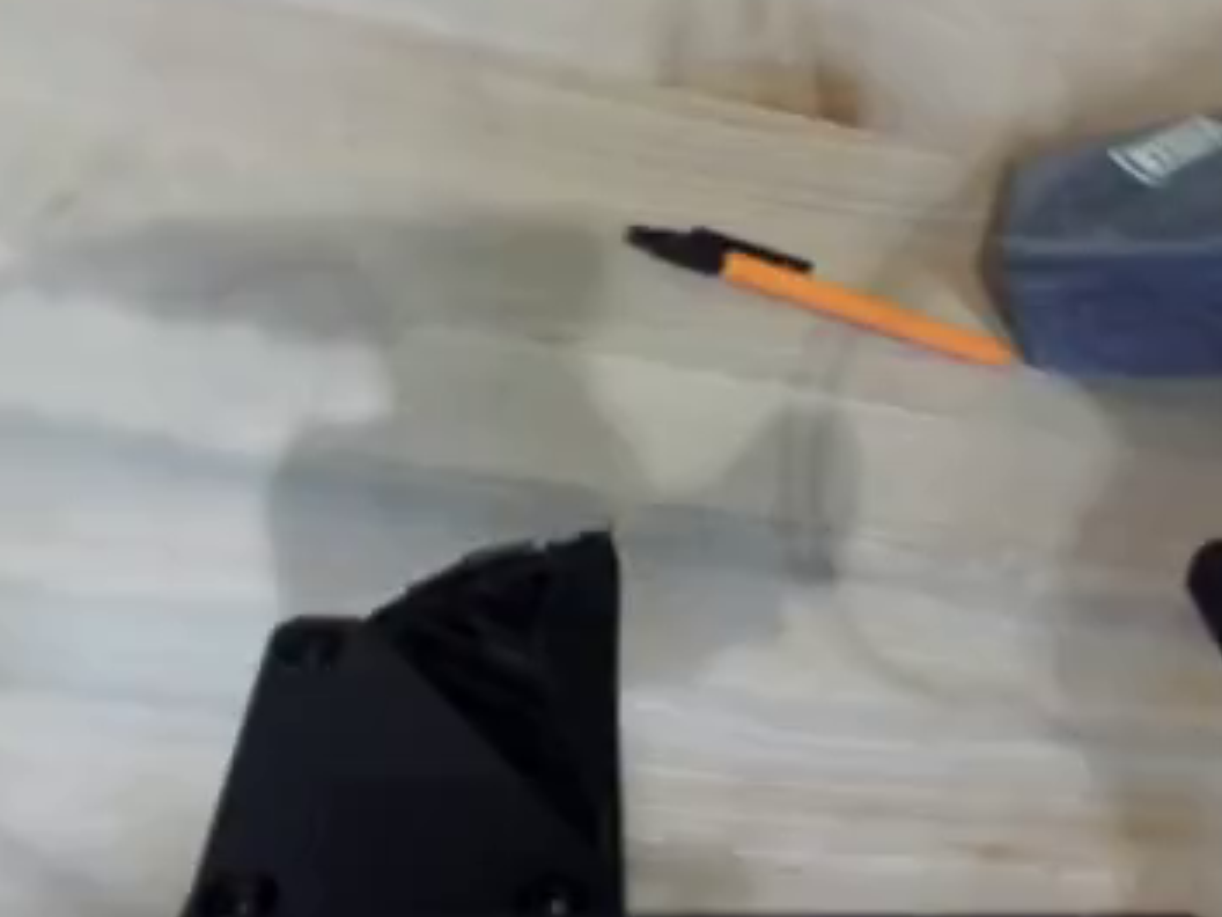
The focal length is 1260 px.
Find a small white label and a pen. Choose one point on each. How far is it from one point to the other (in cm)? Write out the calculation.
Small white label: at (1185, 144), depth ≈ 41.7 cm
Pen: at (699, 251), depth ≈ 42.2 cm
Gap across the image ≈ 16.4 cm
Depth gap = 42.2 - 41.7 = 0.5 cm
Total distance = √(gap across the image² + depth gap²) = √(16.4² + 0.5²) = 16.4 cm
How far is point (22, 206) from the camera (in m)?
0.38
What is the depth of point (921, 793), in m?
0.47
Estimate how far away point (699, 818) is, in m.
0.45
